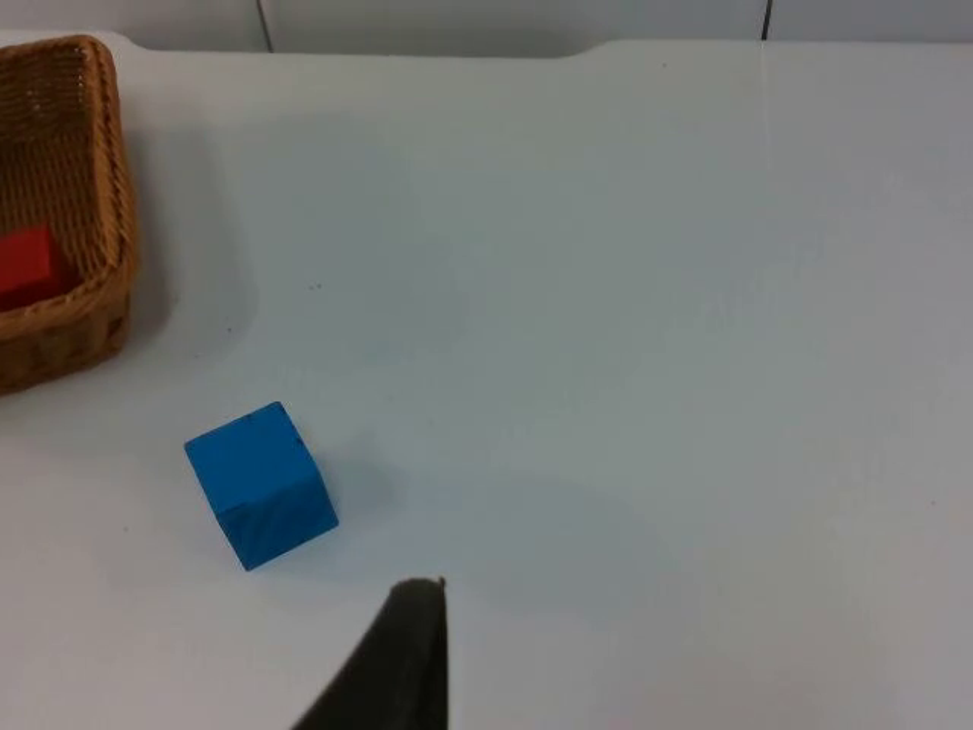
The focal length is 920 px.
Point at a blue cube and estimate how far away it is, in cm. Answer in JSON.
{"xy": [260, 484], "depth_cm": 41.6}
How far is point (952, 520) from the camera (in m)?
0.44
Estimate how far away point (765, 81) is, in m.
0.67
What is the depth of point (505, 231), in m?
0.59
